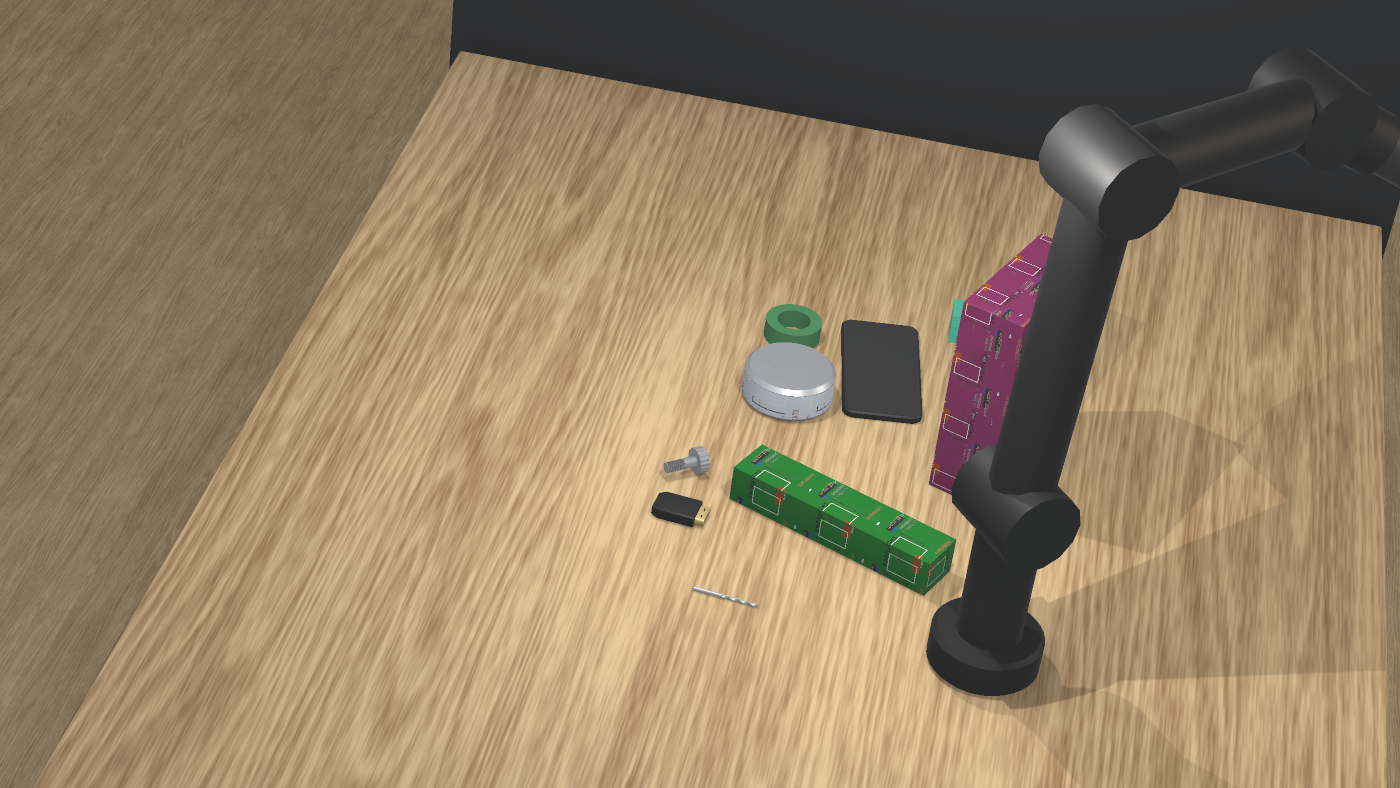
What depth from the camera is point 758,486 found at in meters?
2.43

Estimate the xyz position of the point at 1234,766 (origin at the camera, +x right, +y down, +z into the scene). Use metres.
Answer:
(0.429, 0.299, 2.241)

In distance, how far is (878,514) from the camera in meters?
2.40

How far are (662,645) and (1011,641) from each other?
0.28 meters

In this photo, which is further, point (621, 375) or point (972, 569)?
point (621, 375)

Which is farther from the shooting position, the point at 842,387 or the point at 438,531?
the point at 842,387

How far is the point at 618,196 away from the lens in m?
2.85

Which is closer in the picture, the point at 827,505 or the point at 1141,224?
the point at 1141,224

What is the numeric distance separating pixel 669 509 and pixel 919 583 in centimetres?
22.7

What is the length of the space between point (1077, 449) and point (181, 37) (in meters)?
2.38

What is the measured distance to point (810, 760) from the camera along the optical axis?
7.196 feet

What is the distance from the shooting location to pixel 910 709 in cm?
225.5

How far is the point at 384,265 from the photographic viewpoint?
2.70m

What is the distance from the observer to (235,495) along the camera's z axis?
2.39 m

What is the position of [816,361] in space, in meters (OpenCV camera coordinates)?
(0.108, -0.030, 2.585)

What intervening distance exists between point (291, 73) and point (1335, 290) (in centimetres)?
213.0

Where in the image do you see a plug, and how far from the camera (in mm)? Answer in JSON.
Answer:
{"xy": [680, 509], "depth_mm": 2421}

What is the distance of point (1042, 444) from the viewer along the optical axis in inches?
84.83
